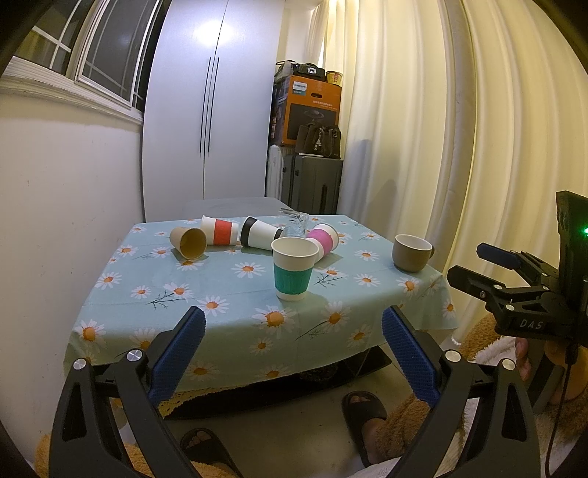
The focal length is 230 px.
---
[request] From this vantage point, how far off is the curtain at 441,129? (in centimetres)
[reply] 80.1 cm
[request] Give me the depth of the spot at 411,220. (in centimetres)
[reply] 107.6 cm
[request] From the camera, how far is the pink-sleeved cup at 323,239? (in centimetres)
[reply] 50.6 cm
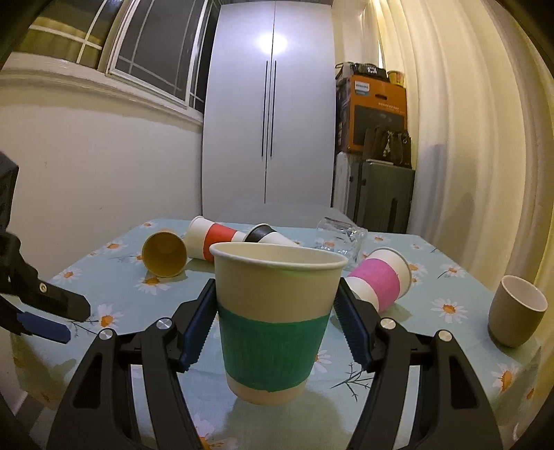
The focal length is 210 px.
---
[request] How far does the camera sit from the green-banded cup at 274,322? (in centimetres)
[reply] 8.4 cm
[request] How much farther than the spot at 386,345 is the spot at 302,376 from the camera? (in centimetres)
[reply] 3.6 cm
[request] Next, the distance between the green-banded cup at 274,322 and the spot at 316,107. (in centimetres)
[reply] 163.5 cm
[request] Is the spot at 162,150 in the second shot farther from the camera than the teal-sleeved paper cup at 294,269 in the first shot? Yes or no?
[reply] yes
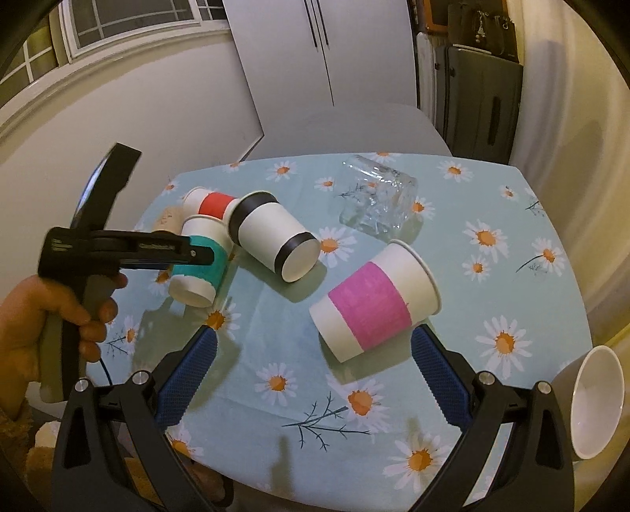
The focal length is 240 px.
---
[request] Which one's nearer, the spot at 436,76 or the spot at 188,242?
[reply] the spot at 188,242
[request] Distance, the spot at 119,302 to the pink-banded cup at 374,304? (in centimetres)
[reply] 38.8 cm
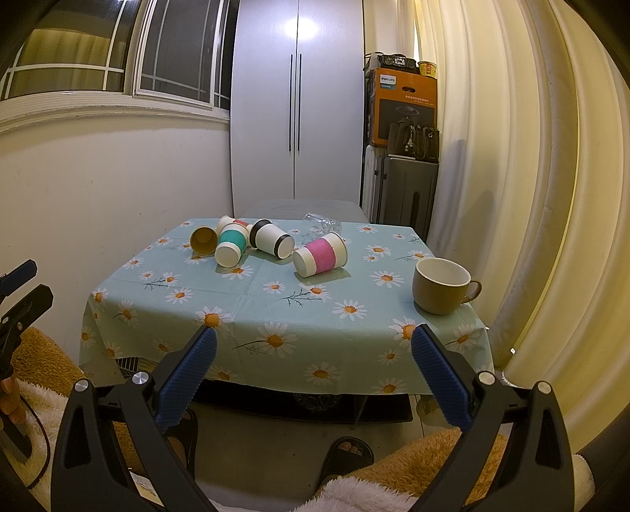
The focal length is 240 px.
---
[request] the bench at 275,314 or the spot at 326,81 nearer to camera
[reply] the bench at 275,314
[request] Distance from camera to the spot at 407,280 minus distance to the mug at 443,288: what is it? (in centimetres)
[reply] 13.7 cm
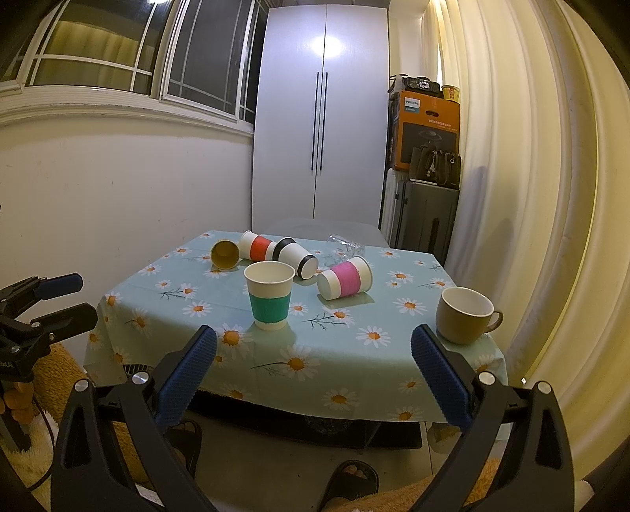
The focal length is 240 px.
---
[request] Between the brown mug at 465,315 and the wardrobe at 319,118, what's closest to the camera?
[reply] the brown mug
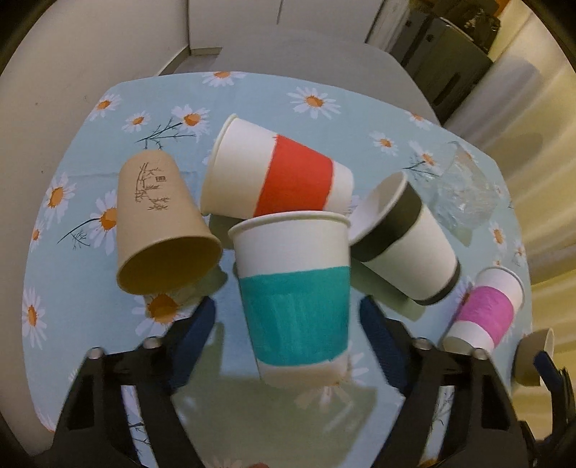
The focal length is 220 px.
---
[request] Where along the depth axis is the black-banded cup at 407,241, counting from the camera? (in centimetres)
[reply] 12.7 cm
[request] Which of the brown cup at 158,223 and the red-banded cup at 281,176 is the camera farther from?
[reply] the red-banded cup
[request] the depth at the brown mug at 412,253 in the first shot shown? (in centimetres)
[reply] 47.4 cm
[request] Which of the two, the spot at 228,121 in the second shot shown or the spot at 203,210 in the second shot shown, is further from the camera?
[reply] the spot at 203,210 in the second shot shown
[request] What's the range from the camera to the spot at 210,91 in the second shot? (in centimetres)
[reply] 136.5 cm
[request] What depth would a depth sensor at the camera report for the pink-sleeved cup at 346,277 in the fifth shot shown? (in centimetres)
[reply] 44.5 cm
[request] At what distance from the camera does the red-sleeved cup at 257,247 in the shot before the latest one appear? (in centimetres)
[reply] 57.7 cm
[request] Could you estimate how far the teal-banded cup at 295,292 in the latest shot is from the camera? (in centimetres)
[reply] 10.2 cm
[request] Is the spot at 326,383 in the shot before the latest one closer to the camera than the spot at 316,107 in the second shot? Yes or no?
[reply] yes
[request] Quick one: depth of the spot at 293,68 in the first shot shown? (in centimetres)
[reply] 129.0 cm
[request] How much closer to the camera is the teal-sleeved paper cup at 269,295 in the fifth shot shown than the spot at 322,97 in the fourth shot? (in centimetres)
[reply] 112.8 cm
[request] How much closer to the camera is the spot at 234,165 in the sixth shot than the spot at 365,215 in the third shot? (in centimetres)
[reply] 17.8 cm
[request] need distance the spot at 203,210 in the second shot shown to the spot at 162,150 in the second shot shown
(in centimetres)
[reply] 70.0 cm
